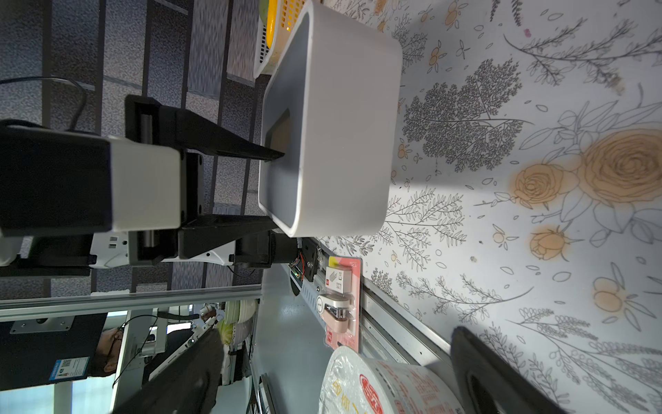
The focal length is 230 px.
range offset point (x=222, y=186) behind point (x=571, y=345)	58.3cm
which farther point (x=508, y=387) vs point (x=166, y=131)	point (x=166, y=131)
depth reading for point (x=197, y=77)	63.8cm
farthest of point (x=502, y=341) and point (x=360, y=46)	point (x=502, y=341)
